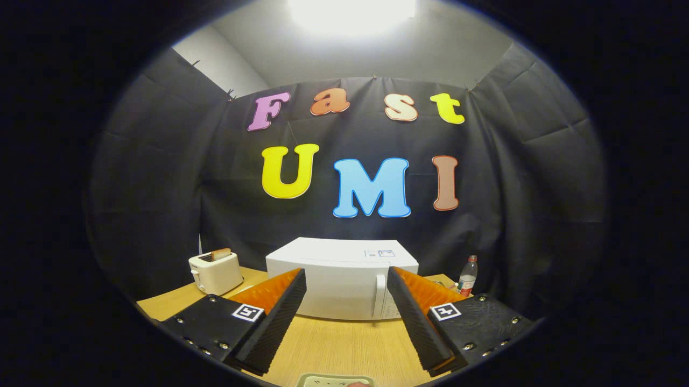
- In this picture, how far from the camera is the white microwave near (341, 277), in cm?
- 38.9 cm
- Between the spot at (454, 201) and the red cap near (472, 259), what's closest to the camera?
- the red cap near (472, 259)
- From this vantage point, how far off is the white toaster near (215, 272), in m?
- 0.425 m
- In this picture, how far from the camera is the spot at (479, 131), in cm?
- 72.1 cm
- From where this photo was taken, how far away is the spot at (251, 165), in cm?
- 82.7 cm
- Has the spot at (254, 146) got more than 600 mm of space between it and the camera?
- yep
